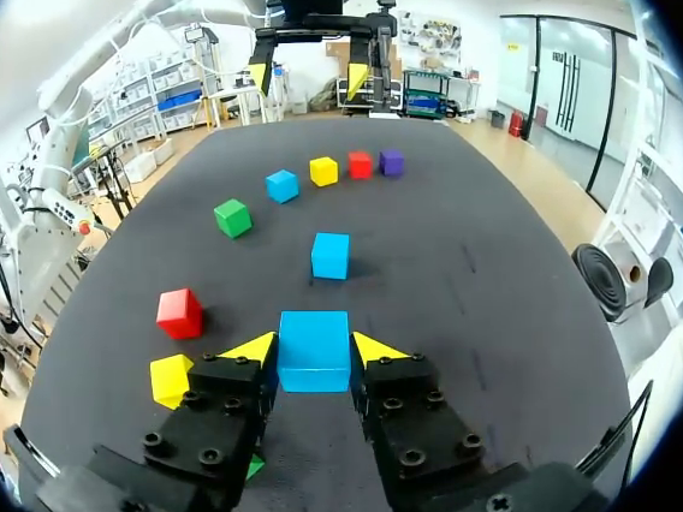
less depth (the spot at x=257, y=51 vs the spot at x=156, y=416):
the spot at x=156, y=416
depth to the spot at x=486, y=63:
3.096 metres
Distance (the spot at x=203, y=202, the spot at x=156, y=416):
0.296 metres
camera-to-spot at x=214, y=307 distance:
0.205 metres
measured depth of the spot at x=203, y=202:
0.329 metres
